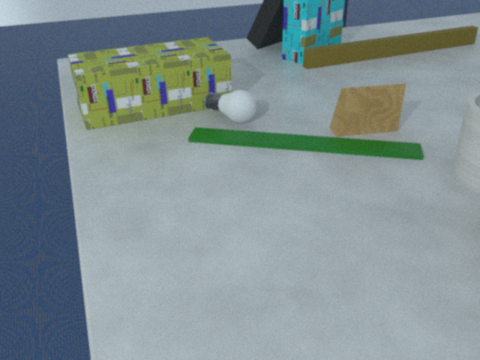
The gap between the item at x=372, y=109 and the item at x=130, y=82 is 0.111 metres.
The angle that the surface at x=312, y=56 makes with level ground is 90°.
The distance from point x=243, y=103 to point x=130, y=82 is 0.110 metres.
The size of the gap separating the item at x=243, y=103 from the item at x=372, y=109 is 0.073 metres.
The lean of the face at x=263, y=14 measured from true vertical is 0°.
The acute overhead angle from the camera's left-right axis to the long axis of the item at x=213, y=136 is 11°.
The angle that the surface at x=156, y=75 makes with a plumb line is 0°.
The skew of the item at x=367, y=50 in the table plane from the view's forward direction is 68°.
